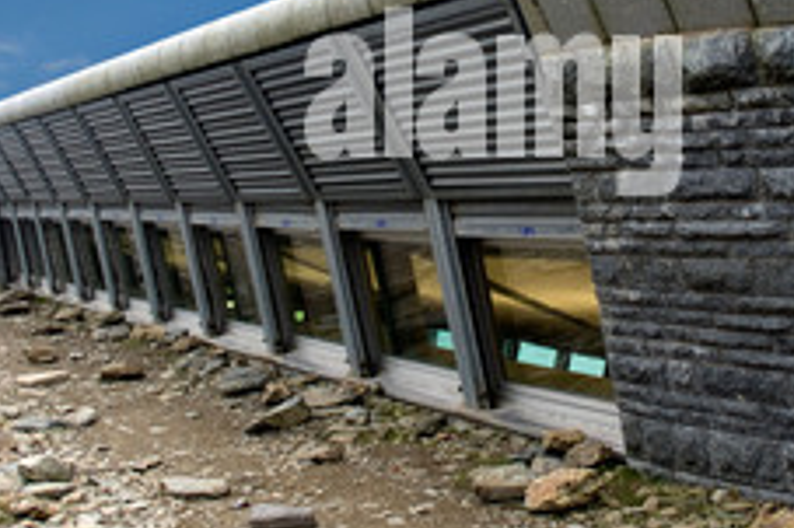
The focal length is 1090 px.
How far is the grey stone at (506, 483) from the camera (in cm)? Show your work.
Endpoints: (470, 480), (535, 477)
Actual size ~ 38.6 cm
Size in pixels = sqrt((535 - 470)**2 + (480 - 477)**2) = 65 px
Distance from the camera = focal length * actual size / size in pixels = 1090 * 38.6 / 65 = 647.3 cm
